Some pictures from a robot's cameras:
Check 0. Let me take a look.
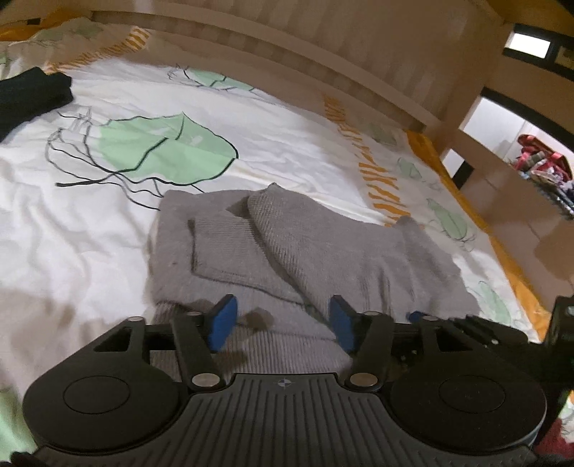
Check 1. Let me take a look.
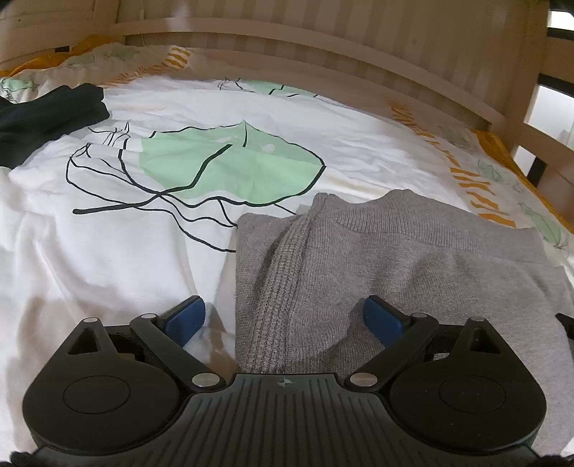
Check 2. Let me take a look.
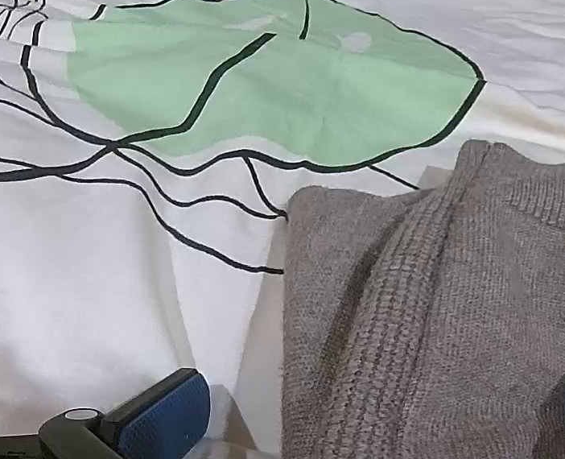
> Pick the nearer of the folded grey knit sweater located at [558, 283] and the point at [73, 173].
folded grey knit sweater located at [558, 283]
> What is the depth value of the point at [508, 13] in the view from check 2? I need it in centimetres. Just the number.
40.5
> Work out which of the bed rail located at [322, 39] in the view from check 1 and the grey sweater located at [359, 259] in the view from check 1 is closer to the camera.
grey sweater
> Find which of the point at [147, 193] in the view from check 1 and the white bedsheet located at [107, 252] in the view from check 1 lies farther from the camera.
point at [147, 193] in the view from check 1
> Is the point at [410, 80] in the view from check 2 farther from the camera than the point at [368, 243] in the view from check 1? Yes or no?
Yes
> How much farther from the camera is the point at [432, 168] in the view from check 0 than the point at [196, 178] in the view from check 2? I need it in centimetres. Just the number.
71.2
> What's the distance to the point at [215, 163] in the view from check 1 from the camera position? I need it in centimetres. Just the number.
23.7
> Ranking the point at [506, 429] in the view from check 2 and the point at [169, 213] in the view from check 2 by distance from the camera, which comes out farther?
point at [169, 213] in the view from check 2
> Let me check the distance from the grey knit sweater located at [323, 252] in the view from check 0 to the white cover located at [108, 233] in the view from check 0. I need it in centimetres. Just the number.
20.0
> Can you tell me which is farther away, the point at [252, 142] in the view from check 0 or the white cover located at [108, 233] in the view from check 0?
point at [252, 142] in the view from check 0
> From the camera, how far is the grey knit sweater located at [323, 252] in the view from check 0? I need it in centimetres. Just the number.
25.3
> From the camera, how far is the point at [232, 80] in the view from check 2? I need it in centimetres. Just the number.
24.6
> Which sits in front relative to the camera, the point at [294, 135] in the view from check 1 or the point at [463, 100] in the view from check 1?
point at [294, 135] in the view from check 1
